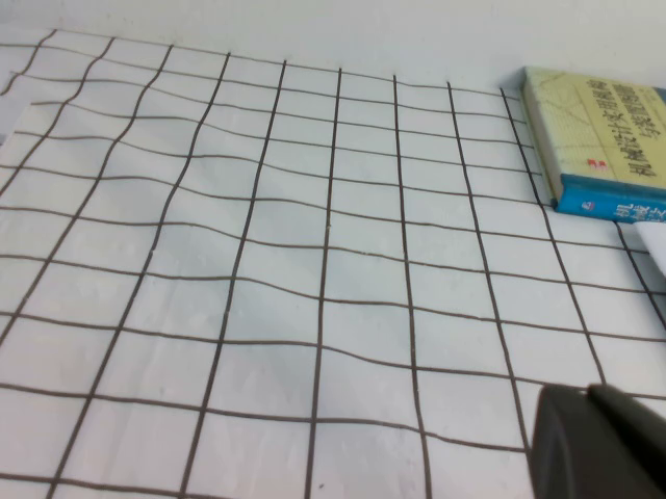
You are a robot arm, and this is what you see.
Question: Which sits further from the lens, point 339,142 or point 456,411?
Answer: Point 339,142

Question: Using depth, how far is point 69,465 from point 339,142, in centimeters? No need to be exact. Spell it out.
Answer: Twenty-nine centimetres

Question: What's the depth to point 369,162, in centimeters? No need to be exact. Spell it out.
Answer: Forty-five centimetres

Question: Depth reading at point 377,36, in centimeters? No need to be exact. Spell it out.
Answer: Fifty-four centimetres

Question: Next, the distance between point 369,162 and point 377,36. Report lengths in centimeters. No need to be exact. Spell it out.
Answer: Fifteen centimetres

